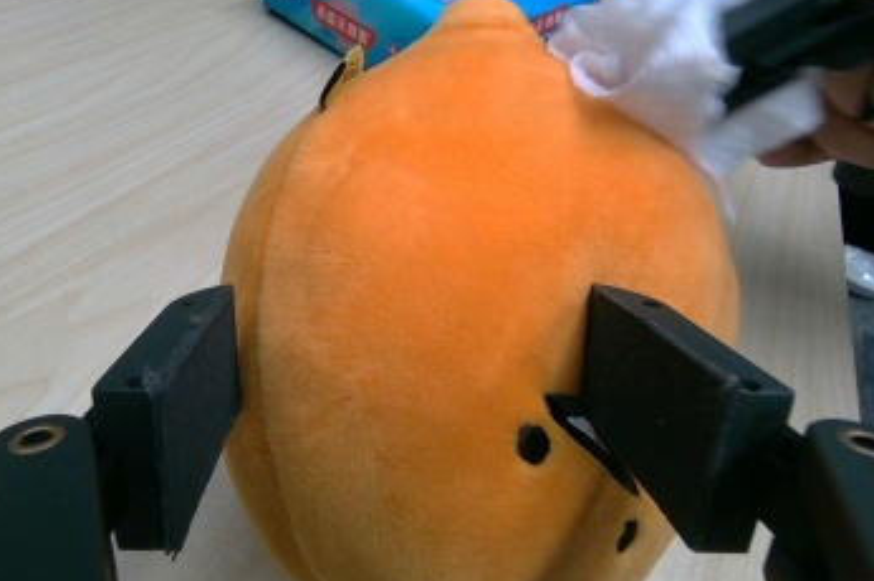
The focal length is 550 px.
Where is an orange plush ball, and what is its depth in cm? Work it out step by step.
Position in the image: (463, 195)
Edge pixels: (238, 291), (736, 291)
Apparent size = 736 - 238 = 498 px
Real size: about 9.4 cm
Depth = focal length * real size / apparent size = 550 * 9.4 / 498 = 10.4 cm
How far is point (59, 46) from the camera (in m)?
0.318
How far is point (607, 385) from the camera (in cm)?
8.7
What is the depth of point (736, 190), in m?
0.303
